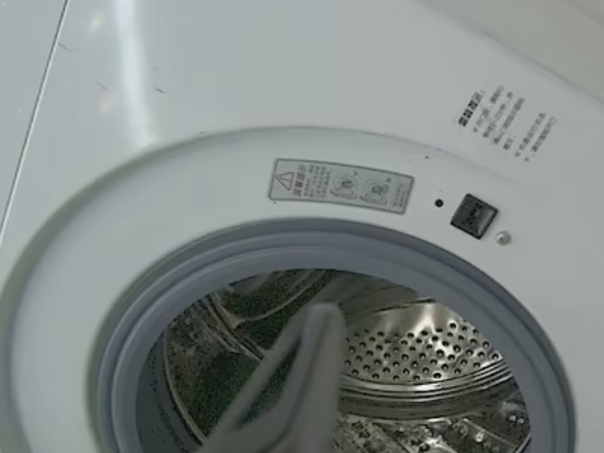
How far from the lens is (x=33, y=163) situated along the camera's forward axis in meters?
0.47

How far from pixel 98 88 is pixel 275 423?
37.6cm

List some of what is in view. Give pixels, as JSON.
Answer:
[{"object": "steel drum", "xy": [406, 402]}]

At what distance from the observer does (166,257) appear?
0.49m

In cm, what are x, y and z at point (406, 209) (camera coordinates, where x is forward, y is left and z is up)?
(44.7, -6.2, 1.1)

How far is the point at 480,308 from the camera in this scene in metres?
0.46

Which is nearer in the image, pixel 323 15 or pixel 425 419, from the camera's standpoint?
pixel 323 15

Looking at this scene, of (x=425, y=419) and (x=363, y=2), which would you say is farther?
(x=425, y=419)

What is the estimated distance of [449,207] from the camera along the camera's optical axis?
439 mm

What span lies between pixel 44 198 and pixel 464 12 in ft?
0.87

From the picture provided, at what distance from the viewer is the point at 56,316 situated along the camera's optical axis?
1.734 ft

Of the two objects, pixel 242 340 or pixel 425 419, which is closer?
pixel 425 419

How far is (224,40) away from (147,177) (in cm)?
10.3

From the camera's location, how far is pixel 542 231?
0.43 m

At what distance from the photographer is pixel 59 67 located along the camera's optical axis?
17.38 inches

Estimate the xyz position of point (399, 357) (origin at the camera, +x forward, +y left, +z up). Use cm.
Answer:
(86.4, -11.1, -15.2)

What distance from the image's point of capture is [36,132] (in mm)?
462

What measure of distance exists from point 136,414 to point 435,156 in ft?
0.97
